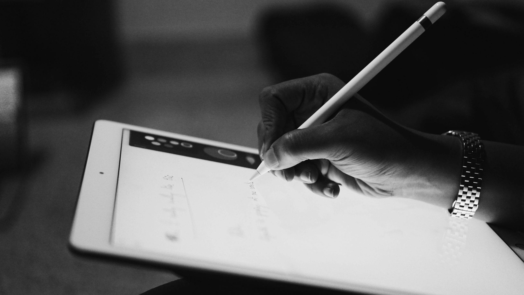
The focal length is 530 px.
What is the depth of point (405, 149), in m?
0.35
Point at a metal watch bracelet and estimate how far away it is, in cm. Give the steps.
Position in the image: (468, 175)
Opposite edges: (466, 218), (470, 132)
Apparent size = sqrt((470 - 466)**2 + (218 - 132)**2) = 86 px
Physical size ~ 5.8 cm
Distance from the camera = focal length * physical size / apparent size = 530 * 5.8 / 86 = 35.7 cm
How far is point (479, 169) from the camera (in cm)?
36.1
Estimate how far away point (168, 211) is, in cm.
29.6
